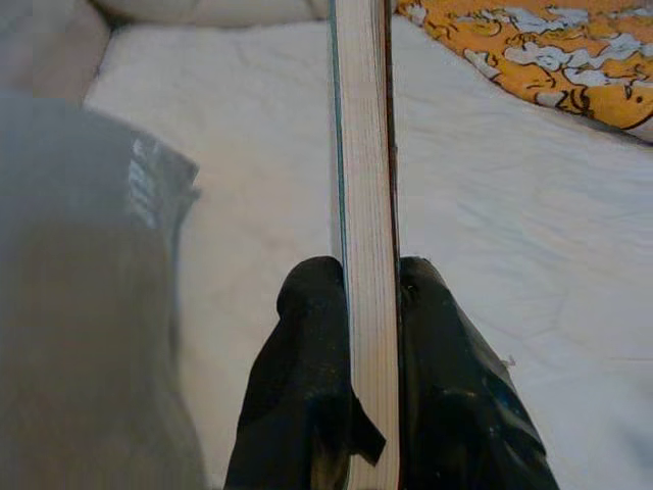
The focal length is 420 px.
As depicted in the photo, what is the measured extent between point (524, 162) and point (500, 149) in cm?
4.1

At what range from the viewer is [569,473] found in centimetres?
27.4

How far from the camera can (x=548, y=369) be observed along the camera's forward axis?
13.07 inches

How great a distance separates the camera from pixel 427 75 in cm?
77.9

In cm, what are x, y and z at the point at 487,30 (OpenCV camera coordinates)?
(38.0, -51.9, 98.6)

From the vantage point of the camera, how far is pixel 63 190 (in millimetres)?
237

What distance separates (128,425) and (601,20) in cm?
140.4

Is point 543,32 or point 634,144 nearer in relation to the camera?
point 634,144

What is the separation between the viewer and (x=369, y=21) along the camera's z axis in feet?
0.316

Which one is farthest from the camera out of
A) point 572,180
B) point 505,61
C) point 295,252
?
point 505,61

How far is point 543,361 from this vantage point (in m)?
0.336

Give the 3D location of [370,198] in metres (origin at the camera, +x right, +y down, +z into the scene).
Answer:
(0.008, -0.010, 0.083)

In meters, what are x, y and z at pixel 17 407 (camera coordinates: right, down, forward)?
(-0.112, 0.058, 0.150)

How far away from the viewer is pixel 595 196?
51.6cm

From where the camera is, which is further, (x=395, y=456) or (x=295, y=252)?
(x=295, y=252)

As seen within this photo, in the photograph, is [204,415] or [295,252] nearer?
[204,415]

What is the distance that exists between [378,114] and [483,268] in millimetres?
354

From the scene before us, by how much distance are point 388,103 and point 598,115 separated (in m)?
0.696

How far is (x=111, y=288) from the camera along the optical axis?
0.693ft

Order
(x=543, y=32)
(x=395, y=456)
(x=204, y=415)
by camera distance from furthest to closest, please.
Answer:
(x=543, y=32) → (x=204, y=415) → (x=395, y=456)

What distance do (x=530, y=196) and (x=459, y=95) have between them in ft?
0.955

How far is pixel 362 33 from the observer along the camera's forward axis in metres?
0.096

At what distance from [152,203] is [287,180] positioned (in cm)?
22.4
